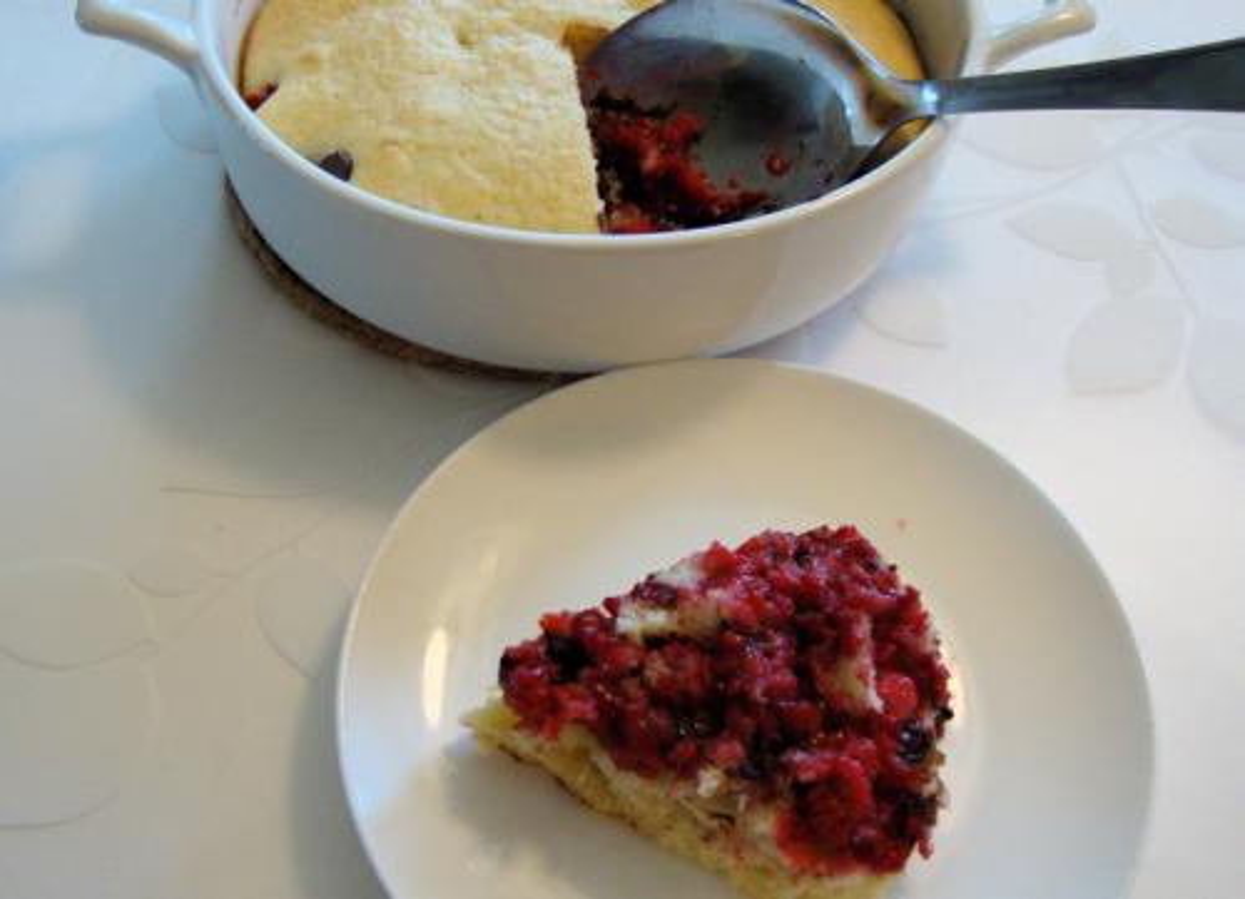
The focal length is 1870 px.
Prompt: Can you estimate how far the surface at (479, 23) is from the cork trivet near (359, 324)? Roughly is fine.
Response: Roughly 89 millimeters in a straight line.

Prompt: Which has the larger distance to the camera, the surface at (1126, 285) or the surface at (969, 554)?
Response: The surface at (1126, 285) is further away.

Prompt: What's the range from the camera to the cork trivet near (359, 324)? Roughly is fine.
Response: The camera is 512 millimeters from the cork trivet near (359, 324).

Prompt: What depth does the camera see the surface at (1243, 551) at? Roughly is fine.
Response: Estimated at 497 millimeters.

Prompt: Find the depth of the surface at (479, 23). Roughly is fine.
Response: 513 millimeters.

